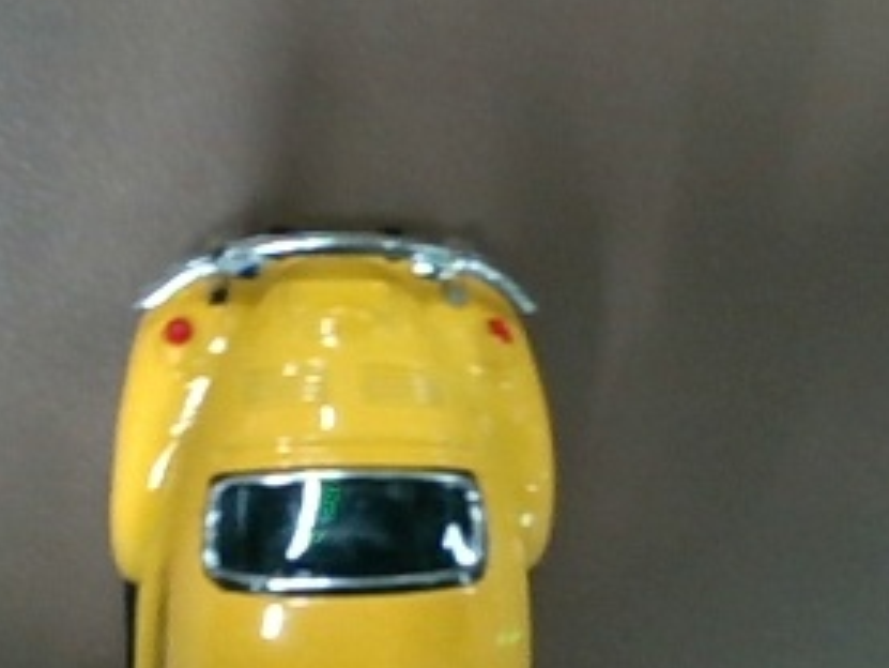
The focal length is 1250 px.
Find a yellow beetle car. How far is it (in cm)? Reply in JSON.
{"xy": [332, 441], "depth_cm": 11.9}
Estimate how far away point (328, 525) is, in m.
0.118
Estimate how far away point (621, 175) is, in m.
0.143
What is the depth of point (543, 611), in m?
0.158
